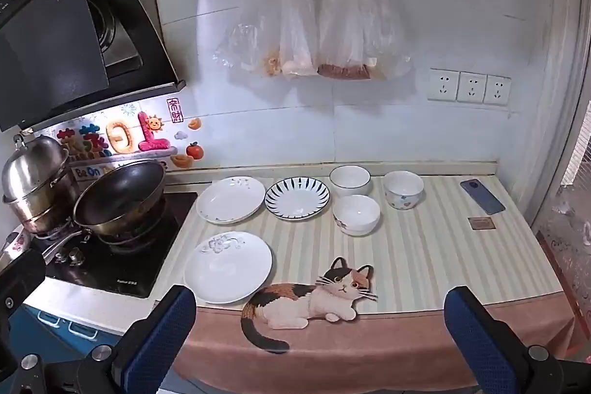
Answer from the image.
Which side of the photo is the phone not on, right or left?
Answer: left
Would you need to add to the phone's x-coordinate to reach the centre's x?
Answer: no
